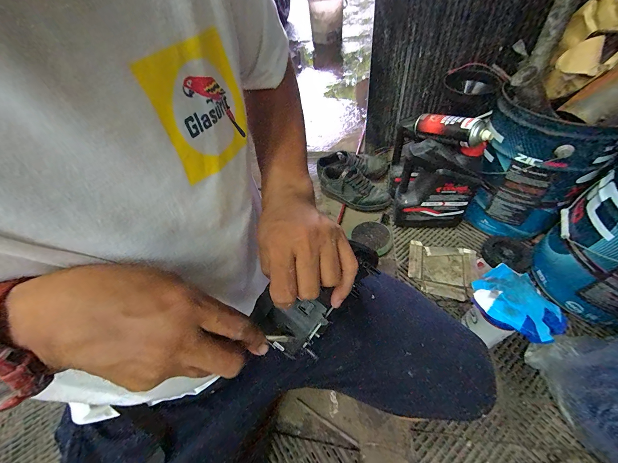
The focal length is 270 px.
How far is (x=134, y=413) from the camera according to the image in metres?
0.353

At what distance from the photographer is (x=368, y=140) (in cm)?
108.6

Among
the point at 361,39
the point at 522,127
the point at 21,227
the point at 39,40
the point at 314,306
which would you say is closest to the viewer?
the point at 39,40

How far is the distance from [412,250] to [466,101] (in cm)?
44.6

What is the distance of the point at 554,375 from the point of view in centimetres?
55.1

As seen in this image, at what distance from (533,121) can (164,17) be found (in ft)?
2.368

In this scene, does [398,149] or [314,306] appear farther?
[398,149]

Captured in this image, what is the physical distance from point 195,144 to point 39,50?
94 mm

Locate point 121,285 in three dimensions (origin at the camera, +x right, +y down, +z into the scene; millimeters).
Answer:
(-127, 36, 181)

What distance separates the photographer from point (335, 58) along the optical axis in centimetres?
206.2

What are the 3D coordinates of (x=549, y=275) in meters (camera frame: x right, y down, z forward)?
(0.616, 0.113, 0.687)

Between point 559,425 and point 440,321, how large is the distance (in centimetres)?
43.7

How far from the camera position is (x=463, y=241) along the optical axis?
2.778 feet

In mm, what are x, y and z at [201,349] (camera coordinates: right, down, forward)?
(-75, 83, 187)

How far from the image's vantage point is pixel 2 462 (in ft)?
1.911

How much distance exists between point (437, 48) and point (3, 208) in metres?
1.037

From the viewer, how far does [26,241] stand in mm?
163

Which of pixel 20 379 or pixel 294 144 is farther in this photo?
pixel 294 144

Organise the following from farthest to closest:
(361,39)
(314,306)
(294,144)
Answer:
(361,39), (294,144), (314,306)

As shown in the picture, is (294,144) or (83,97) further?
(294,144)

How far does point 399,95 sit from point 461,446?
986mm

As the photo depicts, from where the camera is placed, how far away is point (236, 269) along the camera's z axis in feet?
1.006

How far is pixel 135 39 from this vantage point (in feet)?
0.530
